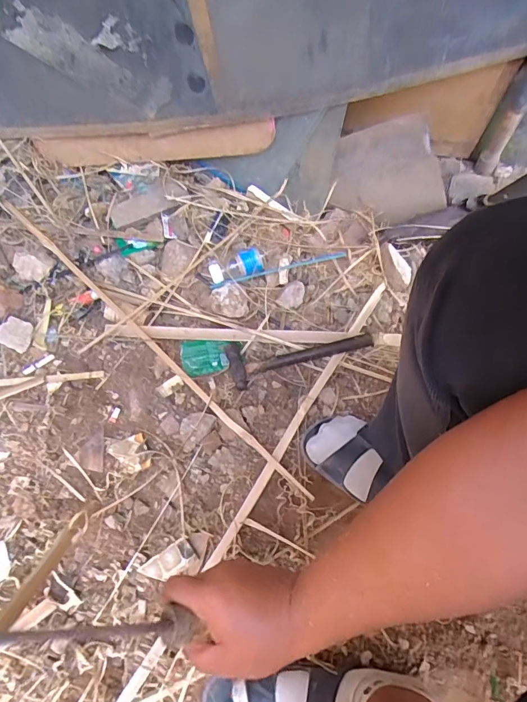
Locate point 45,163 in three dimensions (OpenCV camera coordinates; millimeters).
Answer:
(-416, -357, 815)

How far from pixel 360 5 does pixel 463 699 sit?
87.8cm

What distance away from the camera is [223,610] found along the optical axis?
340mm

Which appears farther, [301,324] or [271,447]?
[301,324]

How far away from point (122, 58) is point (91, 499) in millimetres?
642

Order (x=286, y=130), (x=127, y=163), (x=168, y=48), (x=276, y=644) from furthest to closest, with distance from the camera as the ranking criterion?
(x=127, y=163) > (x=286, y=130) > (x=168, y=48) > (x=276, y=644)

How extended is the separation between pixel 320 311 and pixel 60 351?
43.9 centimetres

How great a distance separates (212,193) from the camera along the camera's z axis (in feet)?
2.557

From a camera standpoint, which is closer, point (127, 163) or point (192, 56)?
point (192, 56)

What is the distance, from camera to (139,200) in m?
0.760

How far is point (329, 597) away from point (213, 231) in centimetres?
61.7

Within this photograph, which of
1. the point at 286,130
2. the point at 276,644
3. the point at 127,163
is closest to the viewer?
the point at 276,644

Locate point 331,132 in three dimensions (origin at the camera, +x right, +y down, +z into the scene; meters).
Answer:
(0.110, -0.353, 0.690)

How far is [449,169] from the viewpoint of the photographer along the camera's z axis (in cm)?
81.5

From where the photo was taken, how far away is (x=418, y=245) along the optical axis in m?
0.750

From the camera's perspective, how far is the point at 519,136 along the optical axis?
77.2 centimetres

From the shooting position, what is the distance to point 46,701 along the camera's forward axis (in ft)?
1.713

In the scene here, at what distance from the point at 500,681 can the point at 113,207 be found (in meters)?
0.916

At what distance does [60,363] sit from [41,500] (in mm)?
213

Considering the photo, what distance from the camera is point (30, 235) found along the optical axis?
0.754 m

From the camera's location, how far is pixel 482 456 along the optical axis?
9.48 inches

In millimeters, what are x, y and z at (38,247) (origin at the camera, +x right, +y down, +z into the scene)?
(-394, -181, 748)
